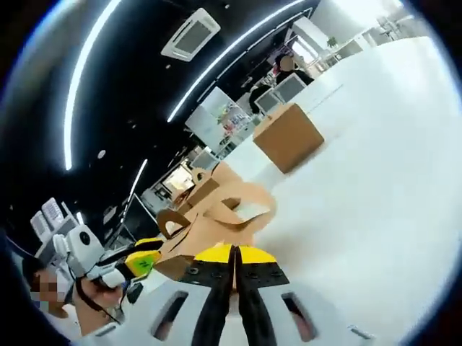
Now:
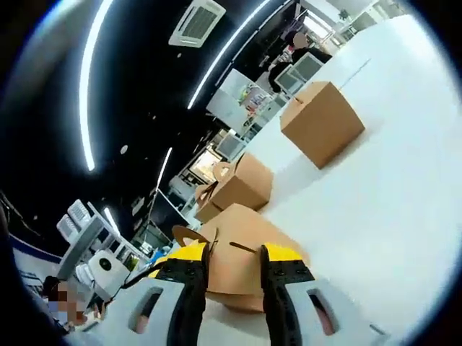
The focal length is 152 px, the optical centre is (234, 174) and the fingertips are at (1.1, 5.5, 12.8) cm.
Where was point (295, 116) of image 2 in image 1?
[265, 129]
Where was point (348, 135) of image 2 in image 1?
[309, 145]
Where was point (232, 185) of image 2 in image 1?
[207, 187]
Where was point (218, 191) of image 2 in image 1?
[195, 192]
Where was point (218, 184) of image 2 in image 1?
[195, 187]
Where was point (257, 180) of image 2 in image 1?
[229, 184]
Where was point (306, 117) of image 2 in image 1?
[274, 130]
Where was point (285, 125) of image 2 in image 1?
[256, 136]
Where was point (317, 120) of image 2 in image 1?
[283, 132]
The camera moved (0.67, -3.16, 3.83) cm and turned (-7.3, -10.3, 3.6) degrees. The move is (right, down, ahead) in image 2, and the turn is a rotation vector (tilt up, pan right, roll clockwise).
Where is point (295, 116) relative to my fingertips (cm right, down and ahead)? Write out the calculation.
In image 1: (265, 129)
Lens distortion: too large to triangulate
Depth ≈ 17.0 cm
Right of the camera ≈ 7.6 cm
Down from the camera ≈ -7.3 cm
Offset = (right, down, depth) - fingertips = (7.6, -7.3, 17.0) - (1.1, 5.5, 12.8) = (6.5, -12.8, 4.2) cm
Is that point where the fingertips would close? no
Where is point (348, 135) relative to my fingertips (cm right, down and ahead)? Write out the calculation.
In image 1: (309, 145)
Lens distortion: too large to triangulate
Depth ≈ 15.9 cm
Right of the camera ≈ 15.4 cm
Down from the camera ≈ -5.3 cm
Offset = (right, down, depth) - fingertips = (15.4, -5.3, 15.9) - (1.1, 5.5, 12.8) = (14.3, -10.8, 3.1) cm
Is that point where the fingertips would close? no
